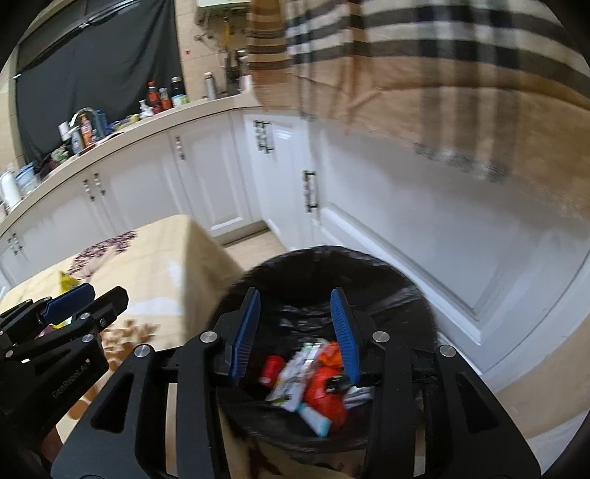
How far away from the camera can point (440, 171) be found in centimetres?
23.8

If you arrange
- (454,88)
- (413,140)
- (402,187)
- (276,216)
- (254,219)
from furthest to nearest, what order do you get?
(254,219) → (276,216) → (402,187) → (413,140) → (454,88)

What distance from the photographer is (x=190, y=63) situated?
3.407 ft

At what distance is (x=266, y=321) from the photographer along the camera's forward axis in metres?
0.333

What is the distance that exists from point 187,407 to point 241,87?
1298 millimetres

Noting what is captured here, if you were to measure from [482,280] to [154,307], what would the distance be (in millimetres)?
384

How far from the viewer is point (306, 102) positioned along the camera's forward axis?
34.5 centimetres

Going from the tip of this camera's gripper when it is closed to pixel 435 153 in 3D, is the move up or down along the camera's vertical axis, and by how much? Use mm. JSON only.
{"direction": "up", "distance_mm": 122}

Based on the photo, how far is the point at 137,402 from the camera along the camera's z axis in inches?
1.58

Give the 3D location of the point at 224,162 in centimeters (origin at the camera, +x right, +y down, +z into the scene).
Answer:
(-34.3, -36.2, 101.4)

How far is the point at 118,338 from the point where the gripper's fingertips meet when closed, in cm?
18.2

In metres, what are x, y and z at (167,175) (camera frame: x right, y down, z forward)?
(-0.594, -0.289, 0.906)

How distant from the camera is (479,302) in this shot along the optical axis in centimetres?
23.2

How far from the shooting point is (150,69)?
3.120ft

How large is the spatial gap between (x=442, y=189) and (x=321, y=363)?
0.923 ft

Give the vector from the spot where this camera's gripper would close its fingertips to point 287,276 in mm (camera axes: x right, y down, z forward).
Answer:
(-14, 23, 213)

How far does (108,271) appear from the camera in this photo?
23.2 centimetres

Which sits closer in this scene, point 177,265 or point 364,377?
point 364,377

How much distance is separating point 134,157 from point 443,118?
1.089 metres

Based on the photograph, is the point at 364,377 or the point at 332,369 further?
the point at 332,369

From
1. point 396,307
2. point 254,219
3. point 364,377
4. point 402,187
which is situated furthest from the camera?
point 254,219

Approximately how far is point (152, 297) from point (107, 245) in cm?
20.1

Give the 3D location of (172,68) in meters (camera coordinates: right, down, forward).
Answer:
(-0.826, -1.126, 1.025)

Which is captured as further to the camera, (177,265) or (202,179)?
(202,179)

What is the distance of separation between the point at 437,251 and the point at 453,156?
161 millimetres

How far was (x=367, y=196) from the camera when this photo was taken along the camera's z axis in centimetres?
39.9

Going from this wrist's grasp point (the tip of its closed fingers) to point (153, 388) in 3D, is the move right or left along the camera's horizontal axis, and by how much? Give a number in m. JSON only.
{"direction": "left", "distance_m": 0.048}
